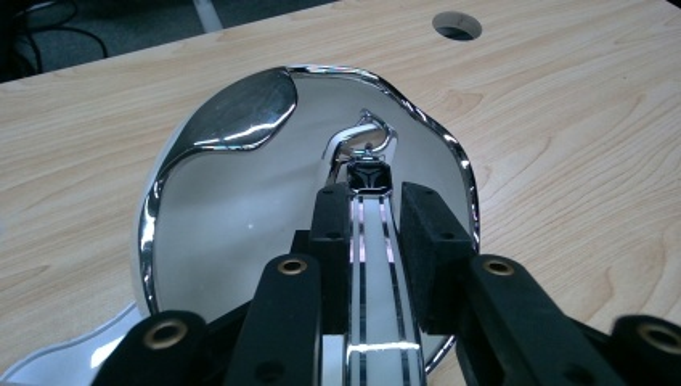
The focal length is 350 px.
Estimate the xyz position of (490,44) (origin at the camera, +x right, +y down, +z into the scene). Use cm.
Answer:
(14.6, -14.3, 33.3)

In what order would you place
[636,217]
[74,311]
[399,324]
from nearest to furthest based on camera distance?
[399,324]
[74,311]
[636,217]

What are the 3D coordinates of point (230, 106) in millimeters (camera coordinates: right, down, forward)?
(-35, -27, 112)

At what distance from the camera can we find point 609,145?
0.271m

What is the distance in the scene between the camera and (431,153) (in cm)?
15.1

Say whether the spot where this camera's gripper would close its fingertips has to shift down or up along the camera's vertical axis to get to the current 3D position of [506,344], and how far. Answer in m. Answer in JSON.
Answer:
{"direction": "down", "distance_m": 0.018}

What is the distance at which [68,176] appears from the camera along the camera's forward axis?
0.232m

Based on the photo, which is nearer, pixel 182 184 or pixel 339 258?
pixel 339 258

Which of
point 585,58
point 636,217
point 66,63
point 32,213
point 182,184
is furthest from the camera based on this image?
point 66,63

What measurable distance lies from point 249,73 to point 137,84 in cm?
9.0

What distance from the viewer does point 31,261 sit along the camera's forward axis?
0.657 feet

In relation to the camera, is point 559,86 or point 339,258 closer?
point 339,258

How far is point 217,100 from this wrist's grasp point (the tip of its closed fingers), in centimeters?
6.2

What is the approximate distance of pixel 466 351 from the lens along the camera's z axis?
0.236 ft

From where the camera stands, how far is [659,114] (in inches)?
11.51

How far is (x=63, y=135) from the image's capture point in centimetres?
24.9

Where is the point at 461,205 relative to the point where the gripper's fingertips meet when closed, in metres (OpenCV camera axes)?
(0.041, -0.001, 0.034)

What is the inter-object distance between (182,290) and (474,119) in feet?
0.829

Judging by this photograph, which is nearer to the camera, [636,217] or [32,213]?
[32,213]

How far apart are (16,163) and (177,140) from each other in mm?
211

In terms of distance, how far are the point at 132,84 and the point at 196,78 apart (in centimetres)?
5.0

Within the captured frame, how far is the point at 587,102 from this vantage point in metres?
0.297

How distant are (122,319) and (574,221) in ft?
0.912

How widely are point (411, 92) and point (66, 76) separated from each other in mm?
283

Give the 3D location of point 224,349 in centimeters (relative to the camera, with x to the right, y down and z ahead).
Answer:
(-2.2, 3.0, 6.5)

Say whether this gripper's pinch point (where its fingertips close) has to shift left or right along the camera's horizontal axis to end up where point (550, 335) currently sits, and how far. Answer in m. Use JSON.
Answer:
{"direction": "right", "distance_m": 0.022}

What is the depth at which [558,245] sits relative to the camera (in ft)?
0.732
